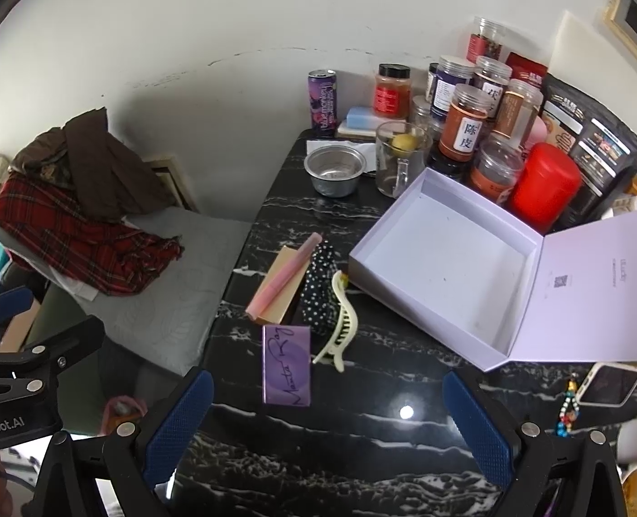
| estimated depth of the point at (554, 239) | 297mm |
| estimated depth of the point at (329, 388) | 292mm |
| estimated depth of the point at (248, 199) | 859mm |
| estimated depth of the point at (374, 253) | 385mm |
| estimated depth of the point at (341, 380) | 297mm |
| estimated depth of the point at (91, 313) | 585mm |
